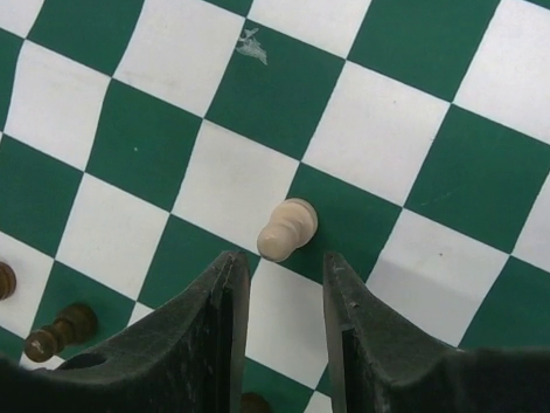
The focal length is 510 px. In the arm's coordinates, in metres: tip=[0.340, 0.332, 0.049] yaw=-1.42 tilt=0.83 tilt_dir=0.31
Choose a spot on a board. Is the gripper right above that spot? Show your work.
Board: pixel (97, 78)
Going straight down, the gripper lands at: (289, 257)
Offset right in the picture ≈ -0.074 m
Offset up in the picture ≈ 0.061 m
Picture right, in the arm's axes = (cos(yaw), sin(yaw)) = (cos(-1.42), sin(-1.42)) = (0.150, -0.989)
Picture up, in the arm's axes = (-sin(yaw), cos(yaw)) = (0.989, 0.150)
Move = offset right × picture right + offset up × picture up = -0.074 × (0.150, -0.989) + 0.061 × (0.989, 0.150) = (0.049, 0.082) m
New position = tip + move = (0.340, 0.332) + (0.049, 0.082) = (0.389, 0.414) m
Length of the move = √(0.049² + 0.082²) = 0.096 m
Lined up (within 0.02 m)? 0.096 ≥ 0.02, so no
